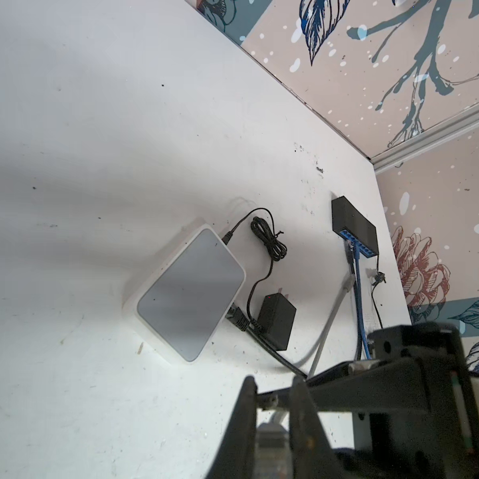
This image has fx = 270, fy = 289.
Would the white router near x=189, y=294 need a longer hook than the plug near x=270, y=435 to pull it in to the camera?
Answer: yes
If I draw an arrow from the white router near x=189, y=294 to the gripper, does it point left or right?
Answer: right
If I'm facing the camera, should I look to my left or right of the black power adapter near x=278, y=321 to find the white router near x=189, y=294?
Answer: right
